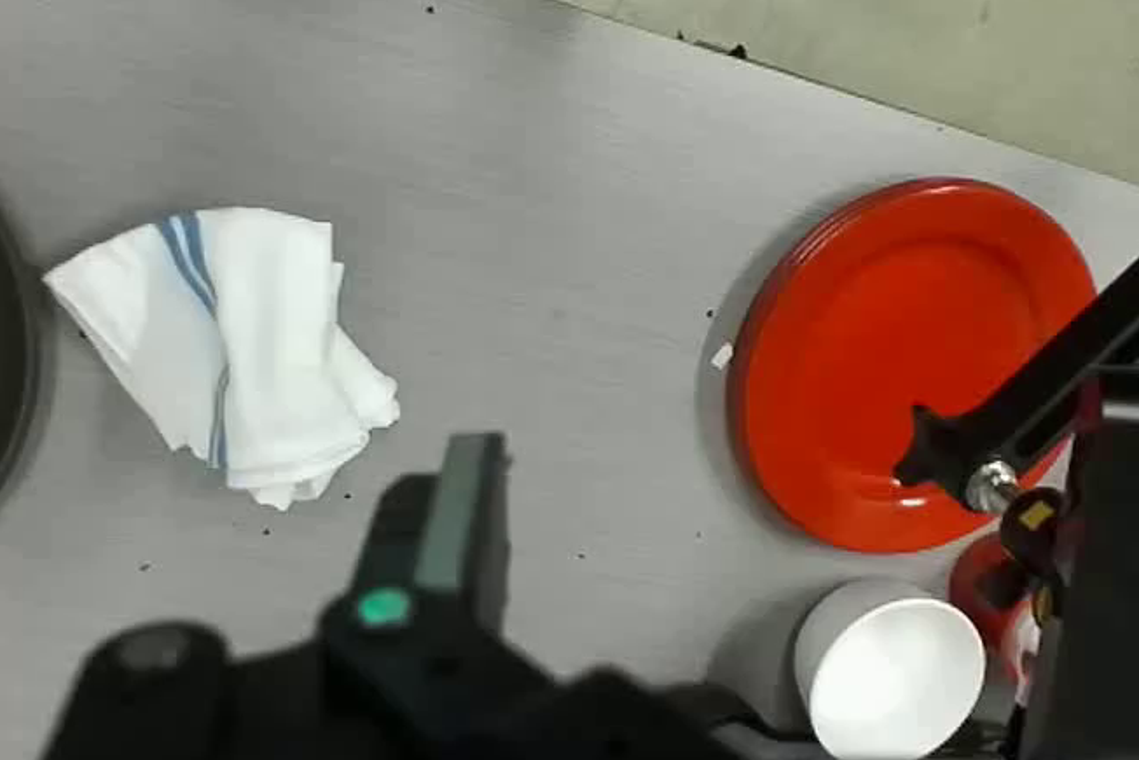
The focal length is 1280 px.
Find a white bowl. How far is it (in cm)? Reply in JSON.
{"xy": [890, 670], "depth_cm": 80.7}
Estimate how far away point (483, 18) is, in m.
0.649
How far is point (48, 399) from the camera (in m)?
0.655
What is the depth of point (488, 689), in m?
0.103
